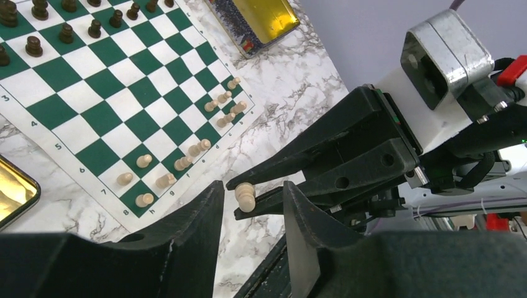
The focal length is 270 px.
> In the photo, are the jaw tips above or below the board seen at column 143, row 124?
In the photo, the jaw tips are below the board seen at column 143, row 124.
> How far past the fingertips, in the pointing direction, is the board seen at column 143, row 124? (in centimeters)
Around 20.1 centimeters to go.
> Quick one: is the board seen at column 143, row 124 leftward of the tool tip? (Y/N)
Y
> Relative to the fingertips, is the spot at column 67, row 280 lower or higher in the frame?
In the frame, the spot at column 67, row 280 appears lower than the fingertips.
